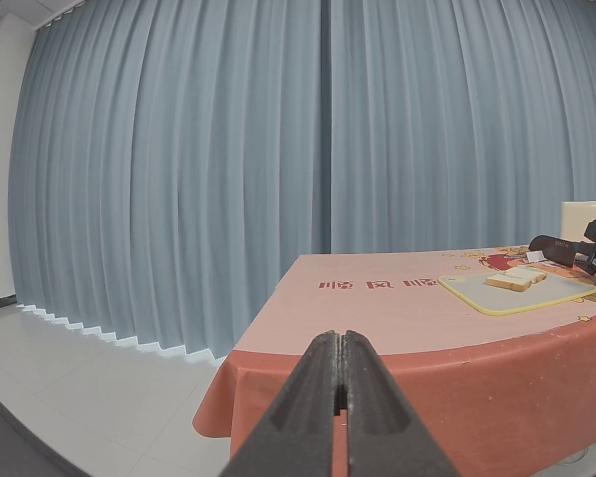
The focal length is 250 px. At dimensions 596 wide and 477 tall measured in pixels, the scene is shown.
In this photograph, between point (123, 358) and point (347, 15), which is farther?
point (123, 358)

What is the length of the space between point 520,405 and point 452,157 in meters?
1.289

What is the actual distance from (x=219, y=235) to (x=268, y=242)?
29.0 centimetres

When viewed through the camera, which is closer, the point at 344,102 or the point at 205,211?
the point at 344,102

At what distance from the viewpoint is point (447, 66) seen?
3.553 ft

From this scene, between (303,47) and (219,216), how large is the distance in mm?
1055

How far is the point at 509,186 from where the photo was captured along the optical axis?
1110 mm

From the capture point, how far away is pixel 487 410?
7.72 inches

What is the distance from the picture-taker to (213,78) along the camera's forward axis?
1.240 meters

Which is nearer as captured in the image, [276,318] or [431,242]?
[276,318]

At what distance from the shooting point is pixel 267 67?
4.013ft

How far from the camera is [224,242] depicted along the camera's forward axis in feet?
4.653

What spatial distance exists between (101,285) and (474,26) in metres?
3.007

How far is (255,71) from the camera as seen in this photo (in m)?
1.233

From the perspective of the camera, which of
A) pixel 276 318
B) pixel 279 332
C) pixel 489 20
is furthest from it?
pixel 489 20

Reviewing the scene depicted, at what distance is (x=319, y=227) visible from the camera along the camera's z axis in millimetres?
1285

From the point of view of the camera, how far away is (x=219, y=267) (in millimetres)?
1432

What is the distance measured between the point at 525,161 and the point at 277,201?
1.467 meters

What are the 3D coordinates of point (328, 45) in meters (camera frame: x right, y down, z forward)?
(0.143, -1.062, 1.157)

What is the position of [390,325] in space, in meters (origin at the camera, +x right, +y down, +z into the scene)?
(0.118, 0.117, 0.315)

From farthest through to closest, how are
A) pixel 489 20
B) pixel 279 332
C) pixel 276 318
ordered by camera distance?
pixel 489 20 > pixel 276 318 > pixel 279 332

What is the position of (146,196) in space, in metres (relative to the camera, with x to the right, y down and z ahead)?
(-0.929, -0.238, 1.434)

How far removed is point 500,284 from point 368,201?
3.000ft
